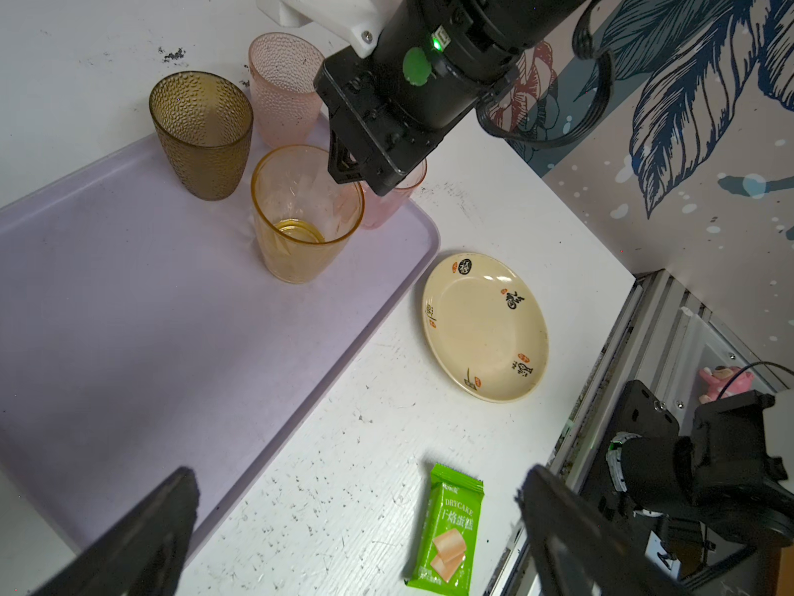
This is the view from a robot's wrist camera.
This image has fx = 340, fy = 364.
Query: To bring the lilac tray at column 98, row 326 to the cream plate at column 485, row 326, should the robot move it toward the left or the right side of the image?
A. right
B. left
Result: A. right
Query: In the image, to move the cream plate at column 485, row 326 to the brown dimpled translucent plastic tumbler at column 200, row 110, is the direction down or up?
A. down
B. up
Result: B. up
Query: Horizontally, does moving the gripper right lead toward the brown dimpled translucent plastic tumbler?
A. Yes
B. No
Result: B. No
